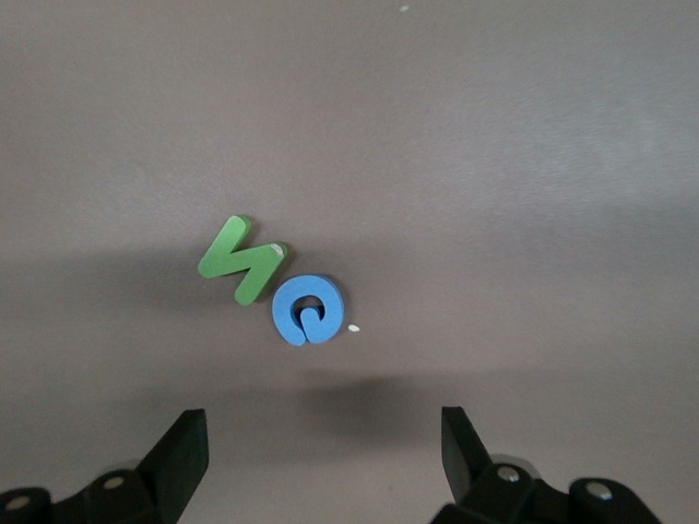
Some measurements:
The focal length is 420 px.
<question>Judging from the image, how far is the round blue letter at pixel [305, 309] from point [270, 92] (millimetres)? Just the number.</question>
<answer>97</answer>
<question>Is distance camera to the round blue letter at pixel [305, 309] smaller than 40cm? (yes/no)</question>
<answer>yes</answer>
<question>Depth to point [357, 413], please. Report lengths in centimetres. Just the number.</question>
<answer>19.7</answer>
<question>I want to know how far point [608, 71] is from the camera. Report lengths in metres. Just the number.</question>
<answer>0.173</answer>
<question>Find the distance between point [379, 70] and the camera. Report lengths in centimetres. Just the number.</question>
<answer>18.0</answer>
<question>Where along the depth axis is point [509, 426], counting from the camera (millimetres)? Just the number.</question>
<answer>192</answer>
